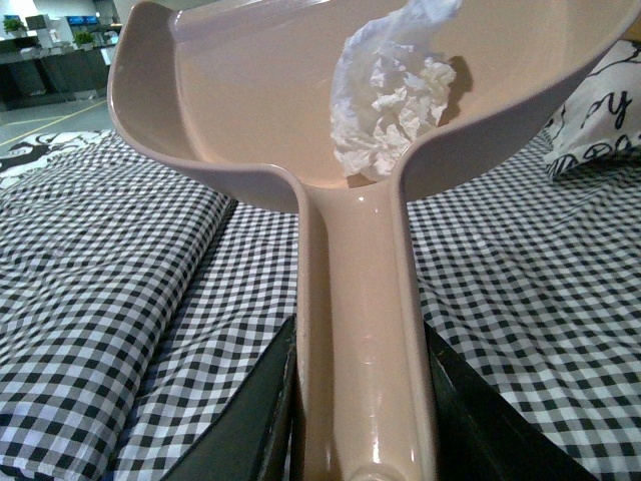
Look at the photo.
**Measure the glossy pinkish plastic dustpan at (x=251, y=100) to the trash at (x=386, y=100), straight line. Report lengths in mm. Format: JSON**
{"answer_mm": 83}

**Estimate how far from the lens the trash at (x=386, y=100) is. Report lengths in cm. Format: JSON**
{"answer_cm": 16.3}

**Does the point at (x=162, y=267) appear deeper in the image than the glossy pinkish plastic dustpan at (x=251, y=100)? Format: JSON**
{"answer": true}

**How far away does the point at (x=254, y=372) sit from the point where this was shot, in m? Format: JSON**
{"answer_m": 0.075}

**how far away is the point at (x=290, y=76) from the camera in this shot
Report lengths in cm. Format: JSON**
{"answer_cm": 21.1}

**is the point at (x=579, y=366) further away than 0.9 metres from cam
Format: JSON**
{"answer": false}

